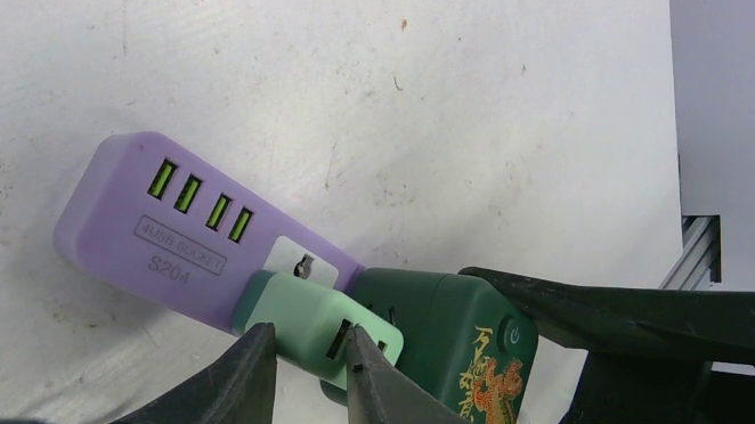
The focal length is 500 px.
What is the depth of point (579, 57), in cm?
34.3
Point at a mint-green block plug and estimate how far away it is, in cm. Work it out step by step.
Pixel: (309, 311)
Edge pixels: (298, 366), (338, 292)
Span in the image = √((338 − 298)² + (366 − 292)²) = 84 px
Real span ≈ 2.5 cm
Depth = focal length × real span / span in the image = 500 × 2.5 / 84 = 14.9 cm
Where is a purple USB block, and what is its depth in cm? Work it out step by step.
Pixel: (165, 228)
Edge pixels: (167, 306), (243, 188)
Span in the image = √((243 − 167)² + (306 − 188)²) = 140 px
Real span ≈ 4.7 cm
Depth = focal length × real span / span in the image = 500 × 4.7 / 140 = 16.8 cm
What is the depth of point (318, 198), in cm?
22.9
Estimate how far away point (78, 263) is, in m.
0.14
